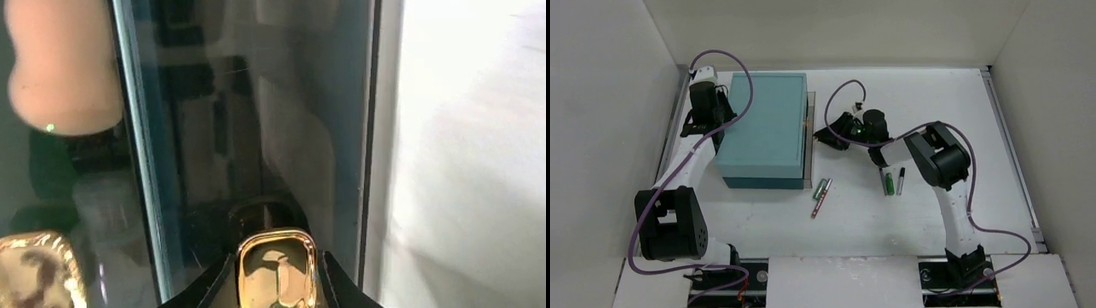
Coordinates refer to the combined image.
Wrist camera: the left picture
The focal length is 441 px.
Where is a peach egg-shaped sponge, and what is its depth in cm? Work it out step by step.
Pixel: (60, 41)
Endpoints: (14, 49), (110, 35)
Size in pixels = sqrt((110 - 14)^2 + (49 - 35)^2) = 97 px
Actual size: about 3.2 cm
Depth = focal length * actual size / size in pixels = 441 * 3.2 / 97 = 14.5 cm
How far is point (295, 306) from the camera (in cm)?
14.8
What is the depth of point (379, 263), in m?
0.17
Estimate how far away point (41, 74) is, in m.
0.14
